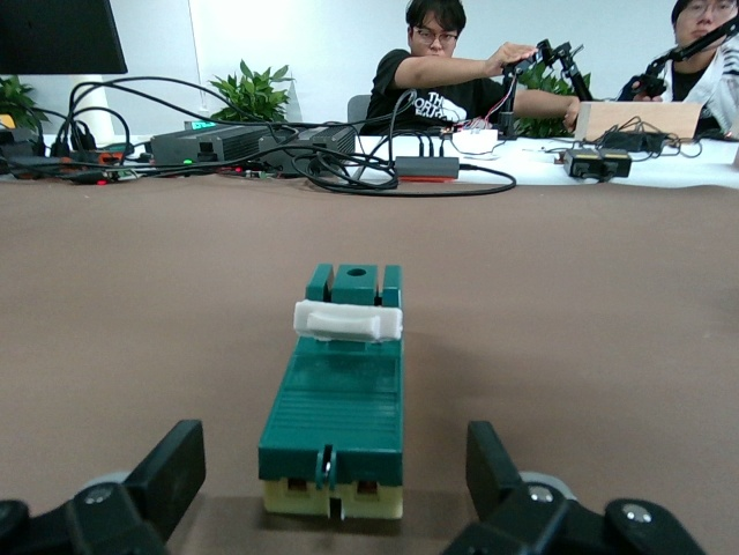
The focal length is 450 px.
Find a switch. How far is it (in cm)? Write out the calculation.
Position in the image: (341, 387)
Endpoints: (277, 390), (403, 392)
Apparent size = √((403 − 277)² + (392 − 390)²) = 126 px
Physical size ≈ 4.3 cm
Distance from the camera = focal length × physical size ÷ apparent size = 450 × 4.3 ÷ 126 = 15.4 cm
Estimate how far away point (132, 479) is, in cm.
11.5
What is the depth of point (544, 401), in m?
0.194
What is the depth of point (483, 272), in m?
0.328
